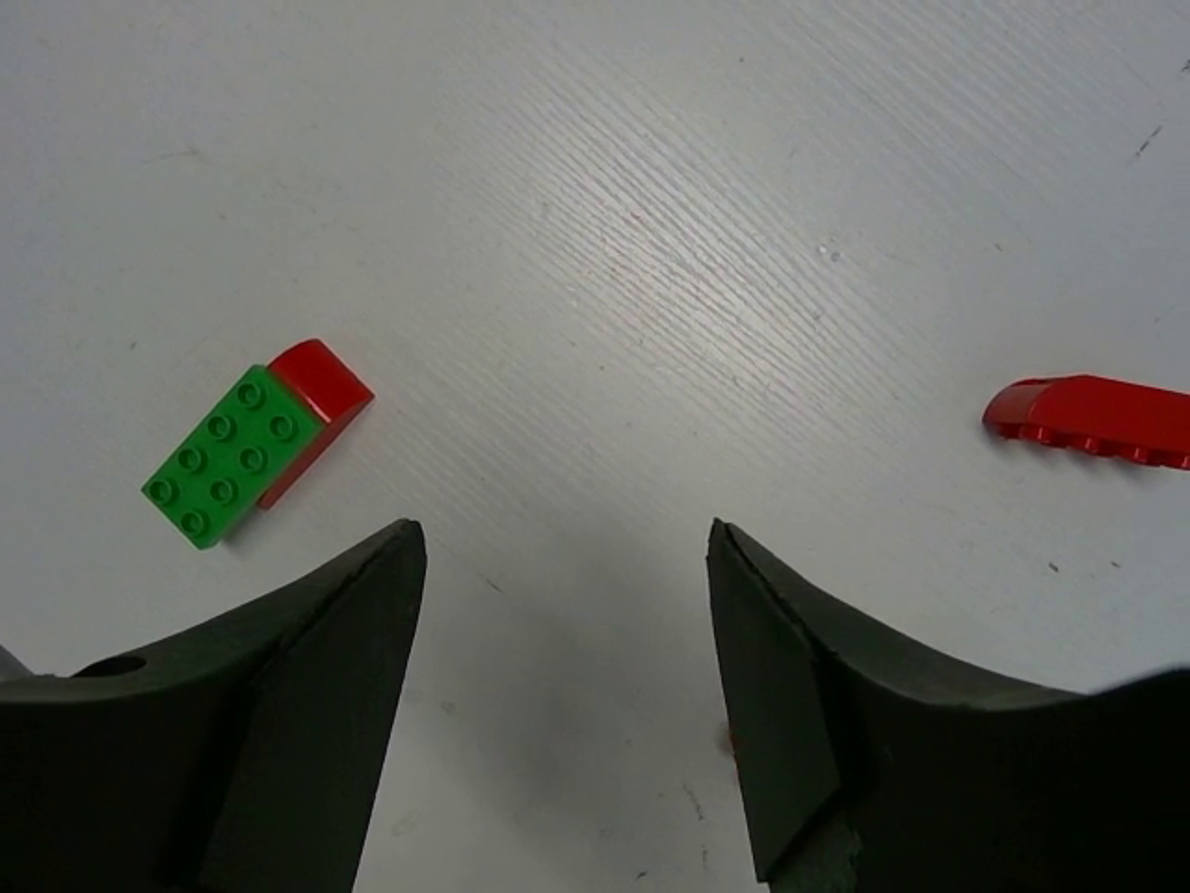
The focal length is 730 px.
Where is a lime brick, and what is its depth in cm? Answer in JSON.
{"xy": [257, 428], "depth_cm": 25.5}
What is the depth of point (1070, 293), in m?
0.261
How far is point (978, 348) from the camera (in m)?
0.264
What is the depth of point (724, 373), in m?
0.271
